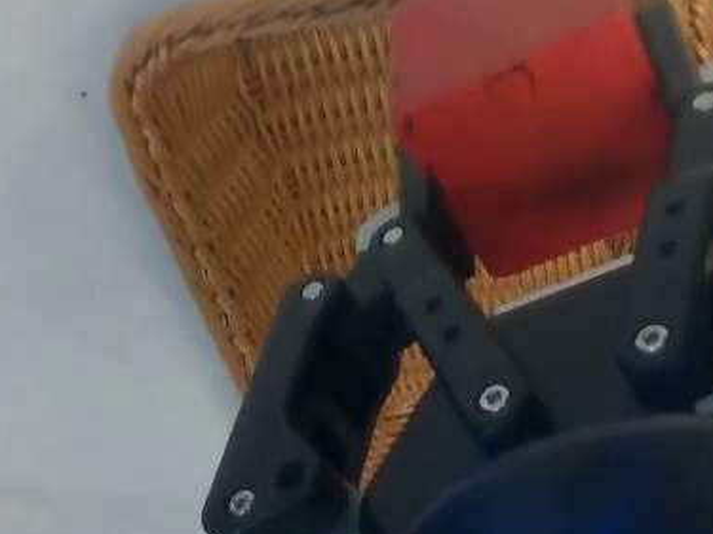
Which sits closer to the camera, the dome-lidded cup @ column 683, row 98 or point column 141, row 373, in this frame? I can't tell, because I don't see any dome-lidded cup.
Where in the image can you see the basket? column 227, row 179
